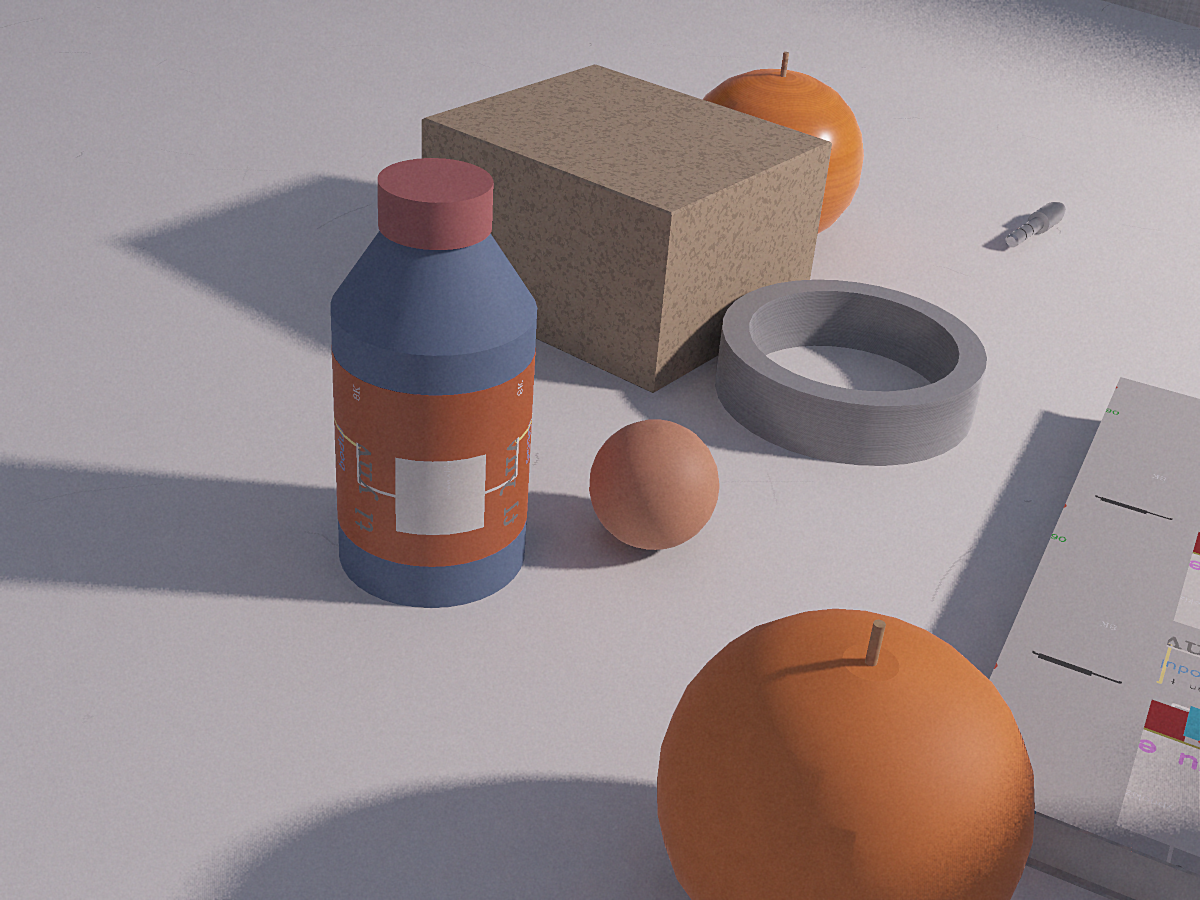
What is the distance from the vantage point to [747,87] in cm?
61.0

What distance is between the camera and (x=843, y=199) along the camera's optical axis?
619 millimetres

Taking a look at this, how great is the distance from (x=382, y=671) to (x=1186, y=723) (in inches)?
8.30

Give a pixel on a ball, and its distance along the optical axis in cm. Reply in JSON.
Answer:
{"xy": [654, 484], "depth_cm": 42.3}

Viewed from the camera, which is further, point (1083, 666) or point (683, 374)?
point (683, 374)

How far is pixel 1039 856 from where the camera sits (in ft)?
1.148

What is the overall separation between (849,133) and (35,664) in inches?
15.37

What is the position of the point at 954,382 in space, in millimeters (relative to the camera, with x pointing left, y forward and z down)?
(-123, 502, -23)

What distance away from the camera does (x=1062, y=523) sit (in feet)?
1.458

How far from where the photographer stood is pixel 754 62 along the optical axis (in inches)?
34.24

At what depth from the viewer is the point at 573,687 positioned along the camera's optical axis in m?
0.393

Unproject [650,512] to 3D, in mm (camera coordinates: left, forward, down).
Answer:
(-15, 425, 18)

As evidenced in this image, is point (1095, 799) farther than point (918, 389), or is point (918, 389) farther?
point (918, 389)

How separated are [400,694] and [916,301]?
271 millimetres

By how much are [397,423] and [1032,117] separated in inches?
21.97

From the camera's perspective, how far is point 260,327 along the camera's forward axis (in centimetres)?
55.1

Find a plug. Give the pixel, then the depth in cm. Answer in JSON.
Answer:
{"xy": [1037, 223], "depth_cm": 66.9}

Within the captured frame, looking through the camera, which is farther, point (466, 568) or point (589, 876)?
point (466, 568)

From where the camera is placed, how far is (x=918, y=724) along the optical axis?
0.933ft
